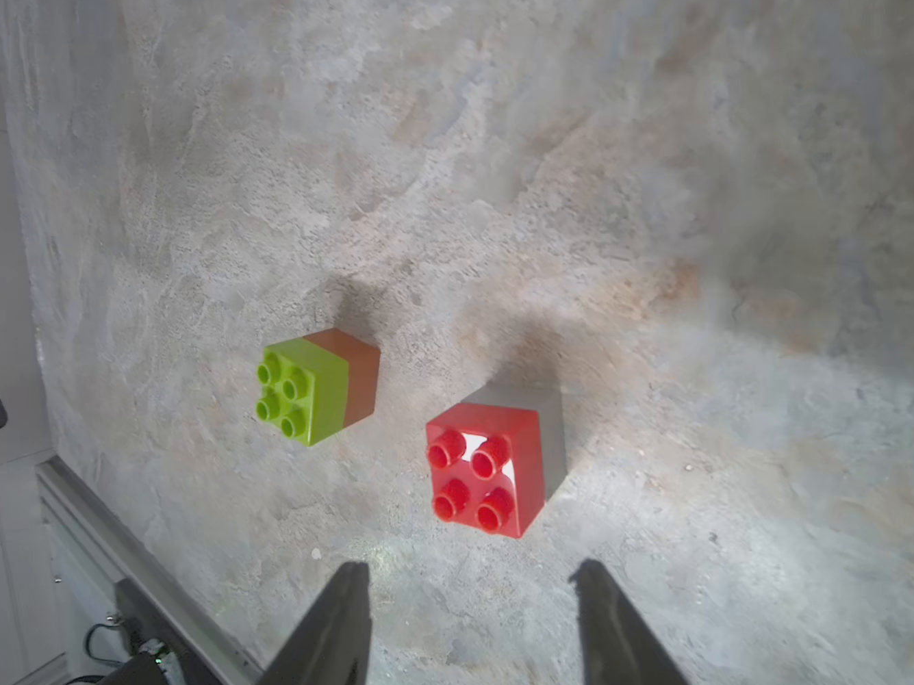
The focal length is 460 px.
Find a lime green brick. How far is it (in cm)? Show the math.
Location: (304, 374)
Edge pixels: (300, 440), (304, 338)
Apparent size = √((304 - 300)² + (440 - 338)²) = 102 px
Actual size ≈ 4.1 cm
Depth = focal length × actual size / apparent size = 460 × 4.1 / 102 = 18.5 cm
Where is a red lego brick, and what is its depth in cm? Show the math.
Location: (482, 440)
Edge pixels: (431, 471), (543, 468)
Apparent size = √((543 - 431)² + (471 - 468)²) = 112 px
Actual size ≈ 3.7 cm
Depth = focal length × actual size / apparent size = 460 × 3.7 / 112 = 15.2 cm
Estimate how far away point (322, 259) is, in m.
0.226
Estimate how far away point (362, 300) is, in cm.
21.6
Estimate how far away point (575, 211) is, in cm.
15.4
